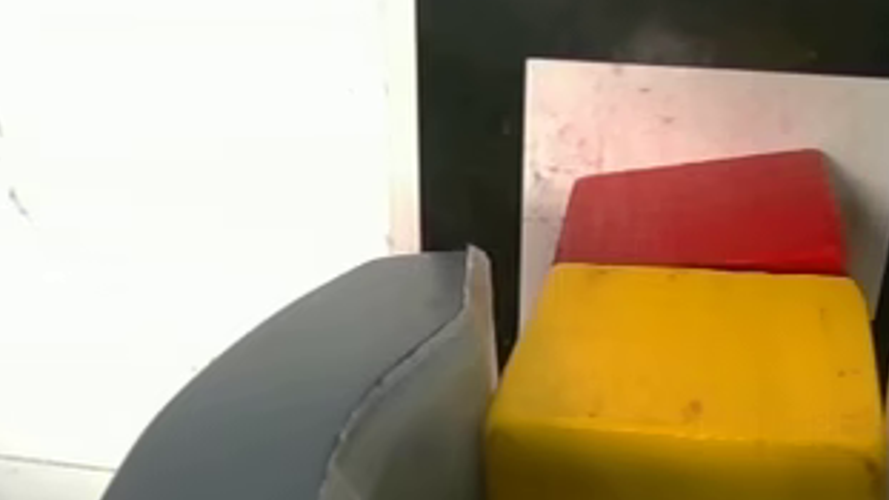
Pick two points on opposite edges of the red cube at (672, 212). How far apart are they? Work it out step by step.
Actual size ≈ 3.9 cm
Edges: (567, 212), (836, 212)
Size in pixels = 836 - 567 = 269 px
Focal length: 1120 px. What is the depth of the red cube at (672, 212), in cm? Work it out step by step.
Depth = focal length × actual size / size in pixels = 1120 × 3.9 / 269 = 16.2 cm
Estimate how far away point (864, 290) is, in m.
0.189
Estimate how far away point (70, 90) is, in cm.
19.5
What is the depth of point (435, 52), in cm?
18.1
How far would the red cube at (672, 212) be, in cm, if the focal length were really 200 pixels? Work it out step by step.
Depth = focal length × actual size / size in pixels = 200 × 3.9 / 269 = 2.9 cm
